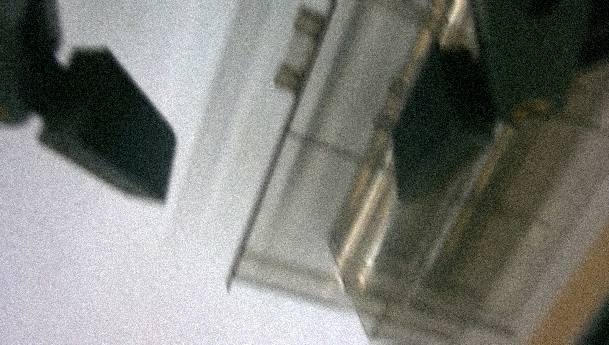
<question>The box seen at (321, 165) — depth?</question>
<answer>approximately 240 mm</answer>
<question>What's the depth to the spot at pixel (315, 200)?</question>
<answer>approximately 247 mm</answer>
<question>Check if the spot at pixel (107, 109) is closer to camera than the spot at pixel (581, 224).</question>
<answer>yes</answer>
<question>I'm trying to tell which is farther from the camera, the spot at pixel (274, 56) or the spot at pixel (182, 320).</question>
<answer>the spot at pixel (182, 320)</answer>
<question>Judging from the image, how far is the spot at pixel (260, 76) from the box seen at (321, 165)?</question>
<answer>approximately 79 mm</answer>
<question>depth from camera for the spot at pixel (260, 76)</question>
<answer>approximately 215 mm</answer>
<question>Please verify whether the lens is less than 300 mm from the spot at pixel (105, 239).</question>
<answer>yes</answer>
